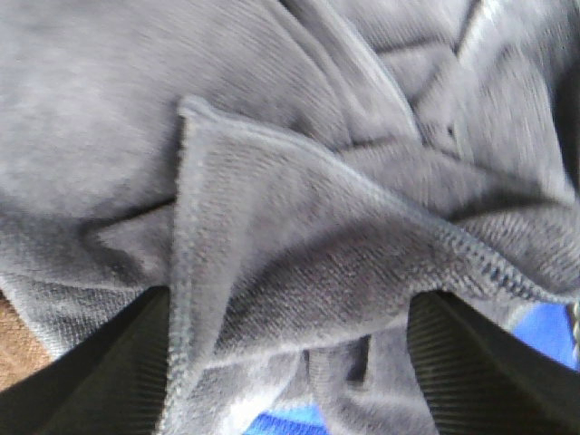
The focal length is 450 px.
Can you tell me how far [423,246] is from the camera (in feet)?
0.40

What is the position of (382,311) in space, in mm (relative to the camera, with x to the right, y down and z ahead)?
(27, 32, 127)

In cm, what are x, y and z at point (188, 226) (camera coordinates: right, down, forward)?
(-2.6, 0.7, 11.7)

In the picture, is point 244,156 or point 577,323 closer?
point 244,156

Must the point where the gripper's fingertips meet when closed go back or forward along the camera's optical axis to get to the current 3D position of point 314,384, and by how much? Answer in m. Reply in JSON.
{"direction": "forward", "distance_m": 0.043}

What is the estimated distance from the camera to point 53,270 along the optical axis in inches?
4.75

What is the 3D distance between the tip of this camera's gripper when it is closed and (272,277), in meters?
0.01

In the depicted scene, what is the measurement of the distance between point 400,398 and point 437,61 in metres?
0.12

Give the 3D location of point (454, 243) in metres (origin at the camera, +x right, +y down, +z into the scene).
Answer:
(0.045, 0.012, 0.121)

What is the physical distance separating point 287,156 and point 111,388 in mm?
68

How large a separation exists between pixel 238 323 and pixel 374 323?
40 mm

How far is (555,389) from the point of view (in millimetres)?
70

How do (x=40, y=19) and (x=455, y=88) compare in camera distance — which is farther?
(x=455, y=88)

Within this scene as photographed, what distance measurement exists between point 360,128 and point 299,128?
20mm

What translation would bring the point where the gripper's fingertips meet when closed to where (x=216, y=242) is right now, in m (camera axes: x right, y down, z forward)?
(-0.019, -0.020, 0.001)

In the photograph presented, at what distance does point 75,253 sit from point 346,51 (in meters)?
0.10

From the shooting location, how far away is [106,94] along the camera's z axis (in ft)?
0.34

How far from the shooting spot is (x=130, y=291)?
0.14m

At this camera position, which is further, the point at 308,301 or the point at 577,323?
the point at 577,323

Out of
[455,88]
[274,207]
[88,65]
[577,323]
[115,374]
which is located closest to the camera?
[115,374]

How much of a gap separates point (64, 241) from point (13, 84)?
1.74 inches

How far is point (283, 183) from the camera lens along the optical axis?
0.12 m

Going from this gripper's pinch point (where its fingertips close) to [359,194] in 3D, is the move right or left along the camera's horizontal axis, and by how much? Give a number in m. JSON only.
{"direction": "right", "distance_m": 0.020}

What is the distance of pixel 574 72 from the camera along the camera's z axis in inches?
6.11

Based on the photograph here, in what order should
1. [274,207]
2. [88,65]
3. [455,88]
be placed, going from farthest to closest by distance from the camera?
[455,88], [274,207], [88,65]

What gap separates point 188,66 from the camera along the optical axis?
0.349ft

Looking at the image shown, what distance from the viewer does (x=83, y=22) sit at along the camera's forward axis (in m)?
0.10
